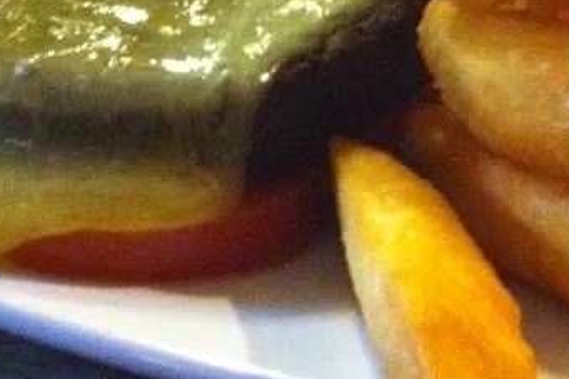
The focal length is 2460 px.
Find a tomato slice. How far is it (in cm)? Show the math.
Pixel: (186, 244)
Edge pixels: (9, 267), (319, 214)
Size in pixels = sqrt((319 - 9)**2 + (267 - 214)**2) = 314 px
Actual size ~ 5.1 cm
Distance from the camera = focal length * actual size / size in pixels = 2460 * 5.1 / 314 = 40.0 cm
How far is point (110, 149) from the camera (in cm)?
40.4
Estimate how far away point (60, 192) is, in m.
0.40
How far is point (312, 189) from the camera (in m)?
0.41
